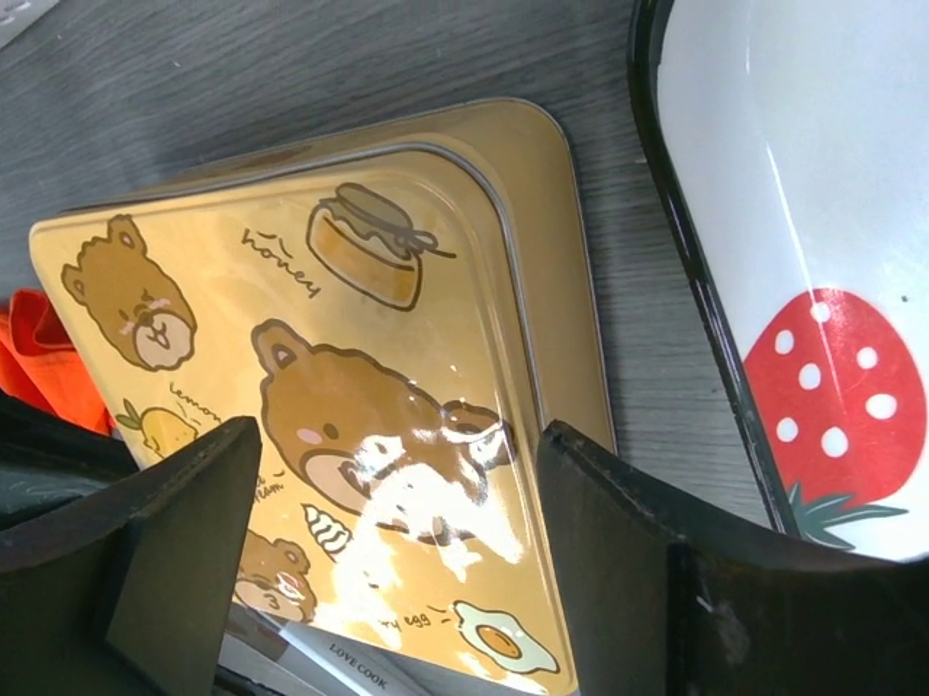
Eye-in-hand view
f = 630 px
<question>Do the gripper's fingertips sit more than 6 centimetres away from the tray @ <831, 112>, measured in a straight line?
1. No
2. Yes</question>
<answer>2. Yes</answer>
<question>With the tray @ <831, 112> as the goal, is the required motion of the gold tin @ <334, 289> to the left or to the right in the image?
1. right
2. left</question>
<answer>1. right</answer>
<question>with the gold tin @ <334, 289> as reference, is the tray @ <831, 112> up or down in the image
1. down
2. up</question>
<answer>2. up</answer>
